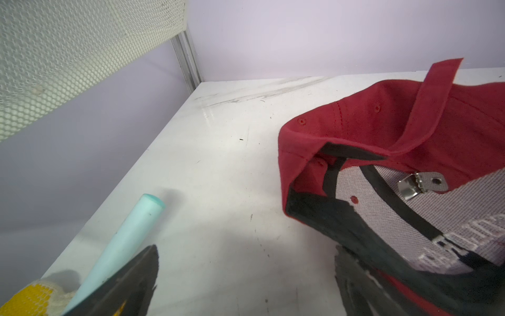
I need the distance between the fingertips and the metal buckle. 0.17 m.
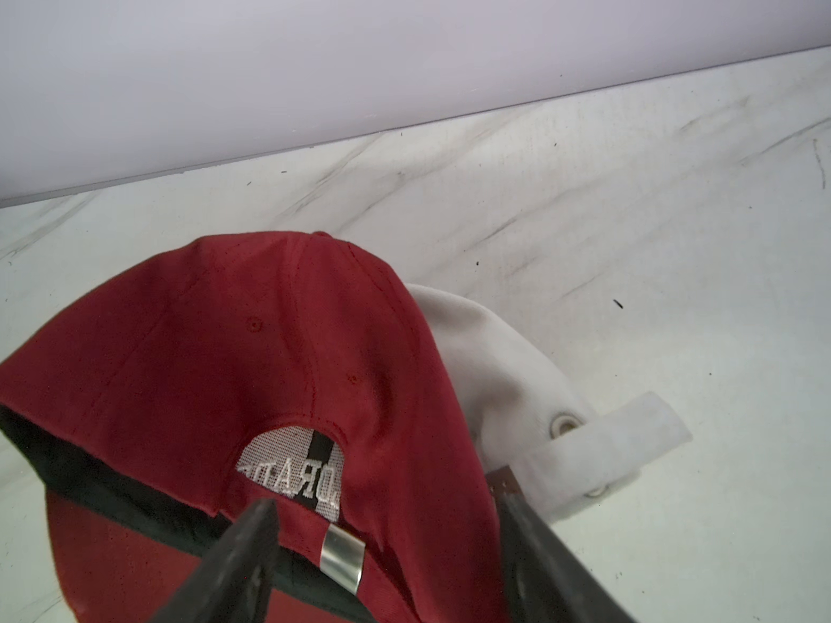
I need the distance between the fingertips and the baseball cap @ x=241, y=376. 0.11 m.
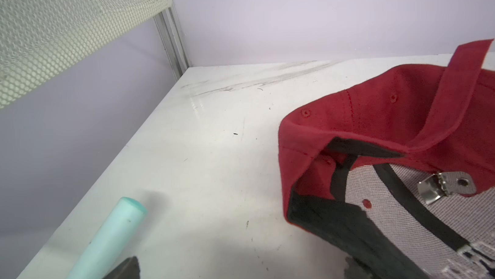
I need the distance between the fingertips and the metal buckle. 0.17 m.
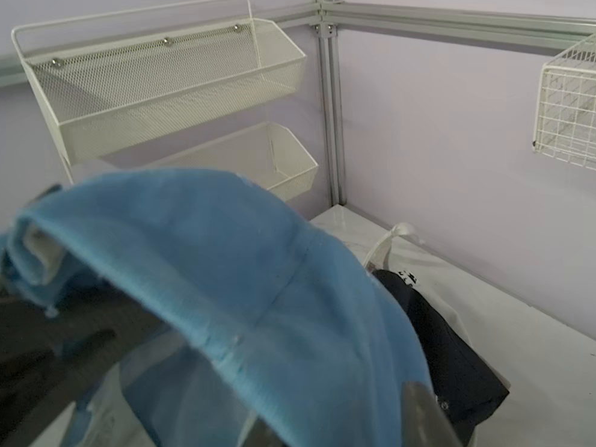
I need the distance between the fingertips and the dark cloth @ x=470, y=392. 0.39 m.
